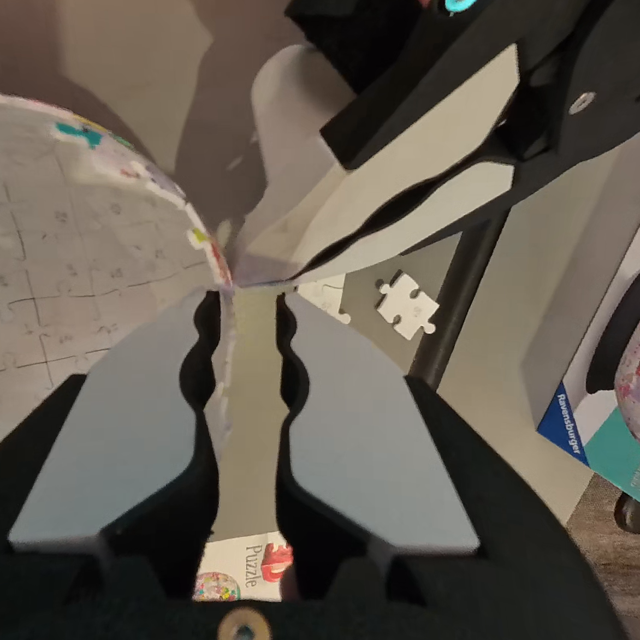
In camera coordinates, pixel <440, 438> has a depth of 8.3 cm.
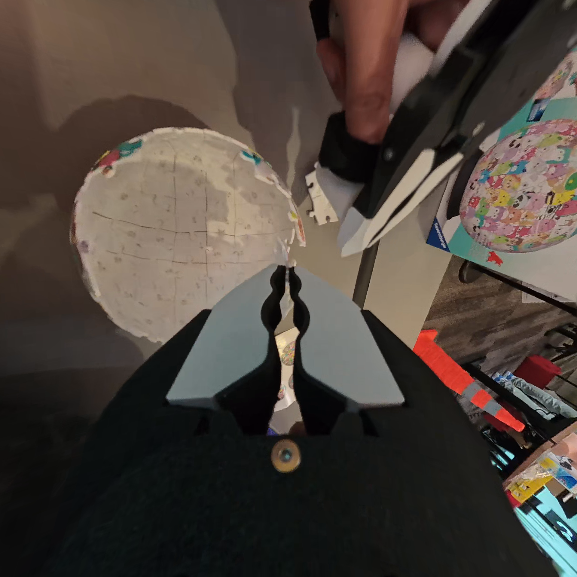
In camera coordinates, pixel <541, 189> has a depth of 22.6 cm.
